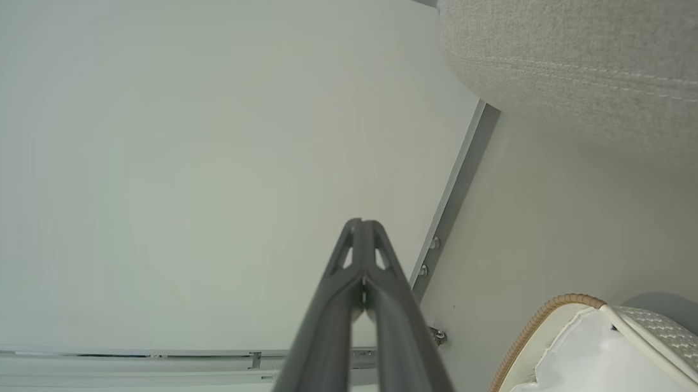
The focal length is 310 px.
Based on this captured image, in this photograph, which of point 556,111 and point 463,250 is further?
point 463,250

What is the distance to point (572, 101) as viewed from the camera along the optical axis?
216mm

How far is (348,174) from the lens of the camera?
76.0 cm

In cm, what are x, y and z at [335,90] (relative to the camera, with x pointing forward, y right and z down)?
(67.4, -2.7, -21.7)

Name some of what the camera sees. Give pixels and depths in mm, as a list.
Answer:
- basket (539, 330): 416 mm

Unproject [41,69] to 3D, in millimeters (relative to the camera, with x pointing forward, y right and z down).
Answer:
(564, -550, -228)

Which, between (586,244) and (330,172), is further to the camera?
(330,172)

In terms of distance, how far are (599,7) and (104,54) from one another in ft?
2.352

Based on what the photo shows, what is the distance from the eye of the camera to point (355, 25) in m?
0.628

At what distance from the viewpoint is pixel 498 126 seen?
0.787m

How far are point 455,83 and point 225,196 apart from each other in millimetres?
571

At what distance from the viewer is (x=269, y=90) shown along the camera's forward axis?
0.654 metres

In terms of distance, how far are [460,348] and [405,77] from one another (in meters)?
0.685

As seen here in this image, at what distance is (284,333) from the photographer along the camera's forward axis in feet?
3.179

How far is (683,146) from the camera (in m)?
0.157

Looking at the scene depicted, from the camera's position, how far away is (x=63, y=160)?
63.5 cm

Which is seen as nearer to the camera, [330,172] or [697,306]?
[697,306]
